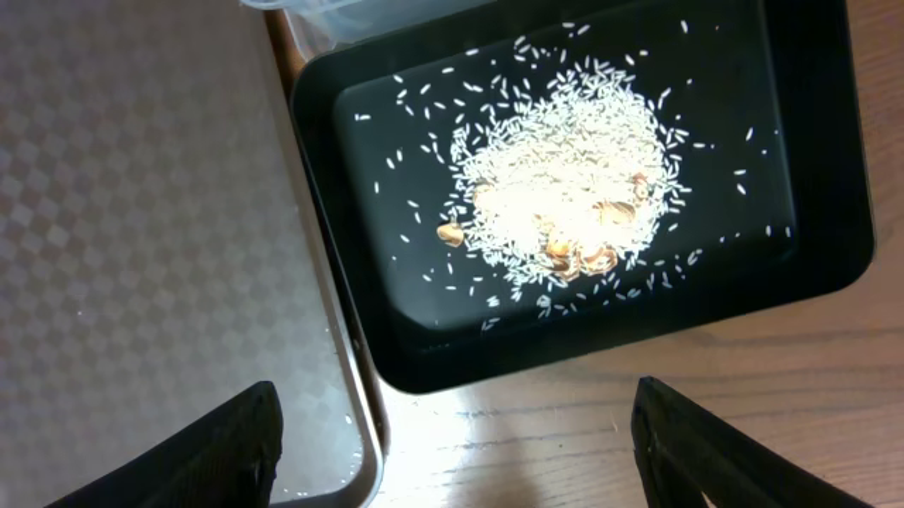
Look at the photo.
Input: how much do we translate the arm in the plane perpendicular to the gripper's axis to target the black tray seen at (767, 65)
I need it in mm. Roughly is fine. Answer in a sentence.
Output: That's 180 millimetres right and 61 millimetres up.
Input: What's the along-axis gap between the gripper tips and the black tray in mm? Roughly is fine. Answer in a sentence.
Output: I'd say 208 millimetres.
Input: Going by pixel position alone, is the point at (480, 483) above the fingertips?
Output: No.
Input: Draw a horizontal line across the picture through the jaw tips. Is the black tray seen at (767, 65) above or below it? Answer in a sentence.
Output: The black tray seen at (767, 65) appears above the jaw tips in the picture.
